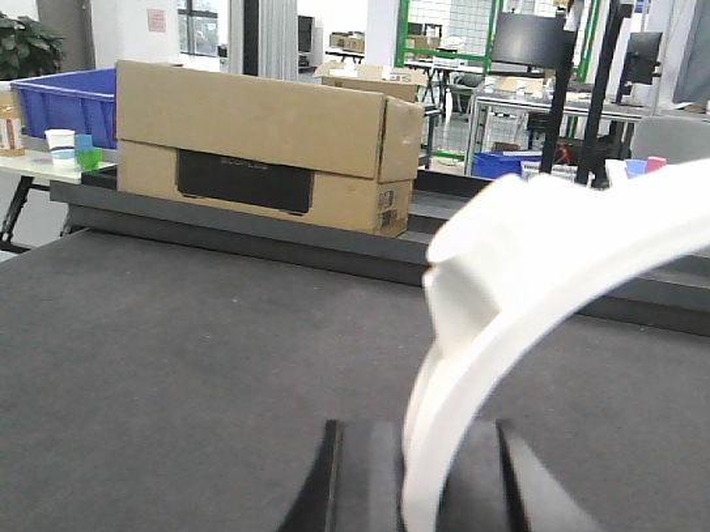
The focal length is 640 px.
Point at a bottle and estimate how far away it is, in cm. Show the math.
Pixel: (9, 111)
Edge pixels: (12, 92), (12, 154)
Size in the image = 154 - 92 = 62 px
True size ~ 15.7 cm
Distance from the camera = focal length * true size / size in the image = 640 * 15.7 / 62 = 162.1 cm
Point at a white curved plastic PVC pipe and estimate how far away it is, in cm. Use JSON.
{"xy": [544, 245], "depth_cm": 8.7}
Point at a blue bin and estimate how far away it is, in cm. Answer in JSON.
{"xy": [76, 101], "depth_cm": 168.9}
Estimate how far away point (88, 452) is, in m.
0.601
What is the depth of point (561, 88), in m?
1.811
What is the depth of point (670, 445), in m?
0.699
